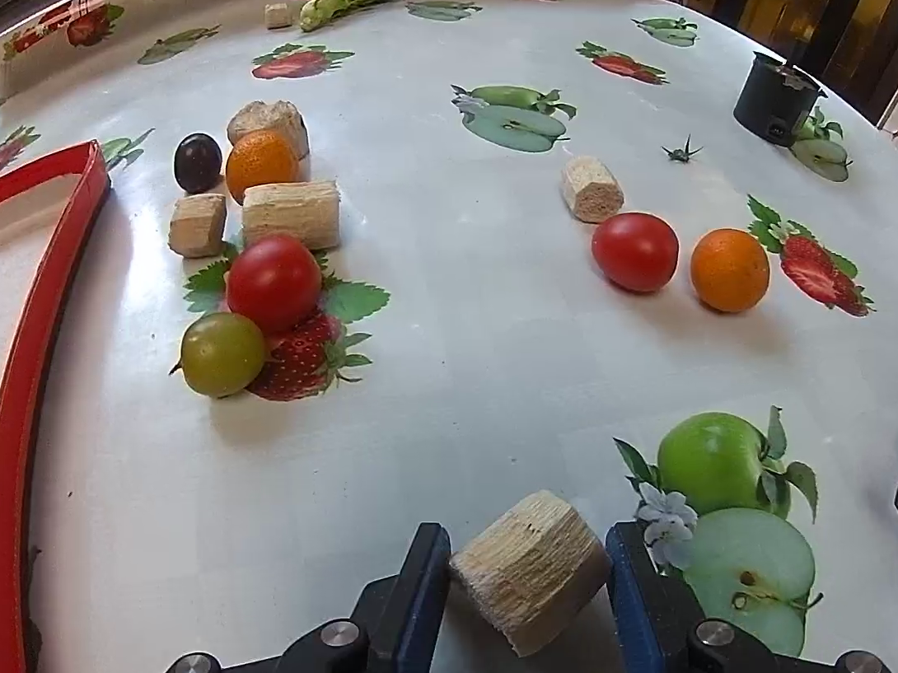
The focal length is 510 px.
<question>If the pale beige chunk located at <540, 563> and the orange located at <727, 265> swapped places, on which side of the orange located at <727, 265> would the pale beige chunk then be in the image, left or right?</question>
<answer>Right</answer>
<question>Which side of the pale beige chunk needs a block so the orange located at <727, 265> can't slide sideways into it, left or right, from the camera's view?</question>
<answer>Right</answer>
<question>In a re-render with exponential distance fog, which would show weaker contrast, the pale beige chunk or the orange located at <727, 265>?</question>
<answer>The orange</answer>
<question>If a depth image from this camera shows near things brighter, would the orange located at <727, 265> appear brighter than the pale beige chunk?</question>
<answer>No</answer>
